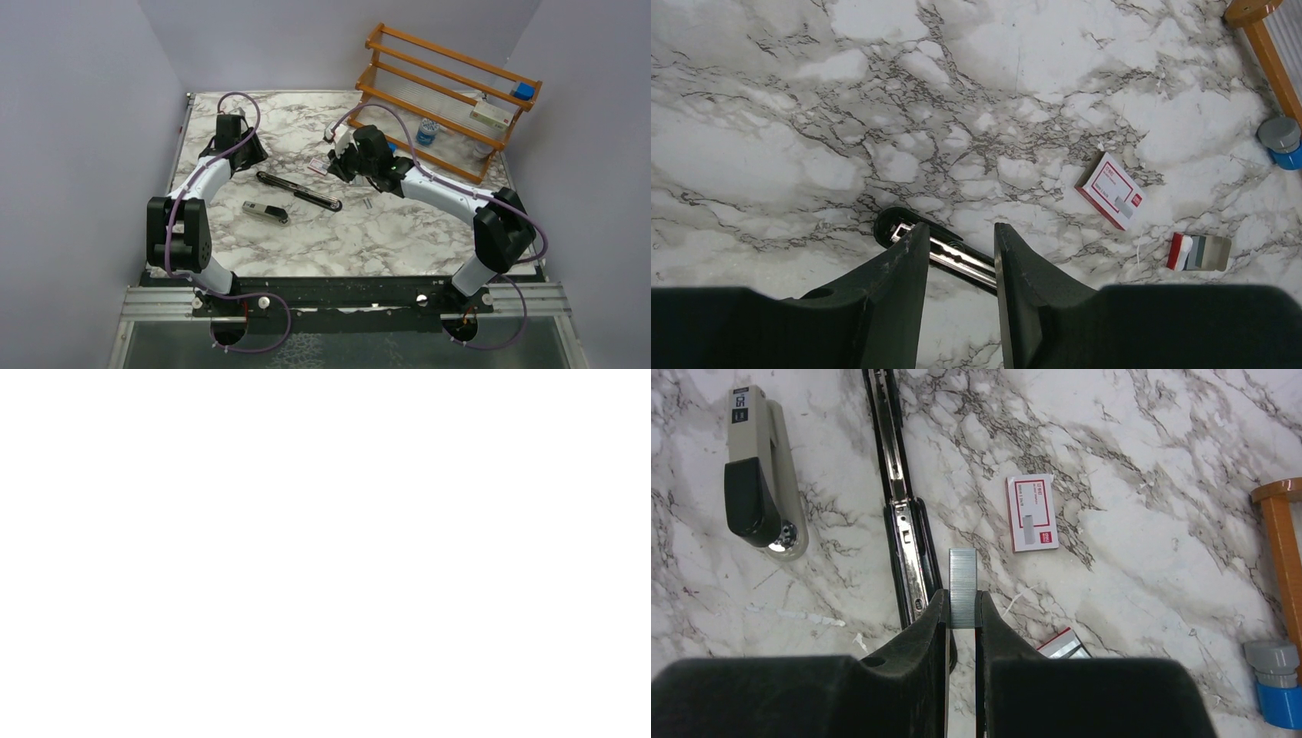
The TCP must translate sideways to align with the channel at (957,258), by 0.7 cm left.
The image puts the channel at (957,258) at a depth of 22.2 cm.
